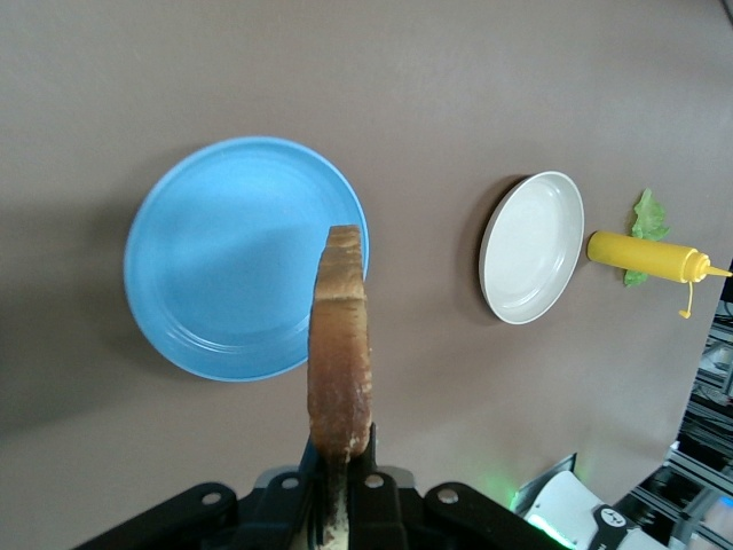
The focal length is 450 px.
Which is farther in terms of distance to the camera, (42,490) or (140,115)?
(42,490)

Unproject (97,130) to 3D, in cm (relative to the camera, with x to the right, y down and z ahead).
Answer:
(-17.5, -9.7, 28.3)

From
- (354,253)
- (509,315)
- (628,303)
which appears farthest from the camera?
(628,303)

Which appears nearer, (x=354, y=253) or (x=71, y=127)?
(x=354, y=253)

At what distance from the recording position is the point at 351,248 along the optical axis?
18.7 cm

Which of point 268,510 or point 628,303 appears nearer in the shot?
point 268,510

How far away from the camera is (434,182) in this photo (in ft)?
1.511

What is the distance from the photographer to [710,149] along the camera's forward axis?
0.840 meters

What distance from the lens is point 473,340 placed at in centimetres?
57.7

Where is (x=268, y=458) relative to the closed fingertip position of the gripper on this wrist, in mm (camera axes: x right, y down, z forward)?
(-91, 115, 275)

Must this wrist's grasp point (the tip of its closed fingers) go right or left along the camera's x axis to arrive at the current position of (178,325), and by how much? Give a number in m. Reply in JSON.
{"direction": "left", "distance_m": 0.136}

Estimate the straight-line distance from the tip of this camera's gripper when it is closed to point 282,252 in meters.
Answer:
0.236

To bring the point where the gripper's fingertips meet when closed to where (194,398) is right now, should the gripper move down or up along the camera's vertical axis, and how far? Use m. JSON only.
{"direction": "down", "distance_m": 0.038}

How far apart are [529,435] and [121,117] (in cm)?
72.8

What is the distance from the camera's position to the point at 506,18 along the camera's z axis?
45.3 cm

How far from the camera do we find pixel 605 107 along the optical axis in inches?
23.56

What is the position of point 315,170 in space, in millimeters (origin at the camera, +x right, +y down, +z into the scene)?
(-45, -90, 363)

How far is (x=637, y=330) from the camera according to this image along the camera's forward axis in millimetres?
886

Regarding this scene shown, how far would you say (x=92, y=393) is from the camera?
1.073 ft

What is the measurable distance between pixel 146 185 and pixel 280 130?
109 mm

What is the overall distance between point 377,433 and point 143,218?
0.354m

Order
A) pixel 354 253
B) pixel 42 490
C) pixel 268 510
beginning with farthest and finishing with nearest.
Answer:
pixel 42 490, pixel 354 253, pixel 268 510

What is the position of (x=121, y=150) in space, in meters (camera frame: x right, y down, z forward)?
(-0.166, -0.087, 0.294)

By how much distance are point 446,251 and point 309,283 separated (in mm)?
176

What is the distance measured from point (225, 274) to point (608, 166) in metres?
0.575

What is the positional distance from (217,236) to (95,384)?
5.56 inches

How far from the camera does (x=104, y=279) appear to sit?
12.21 inches
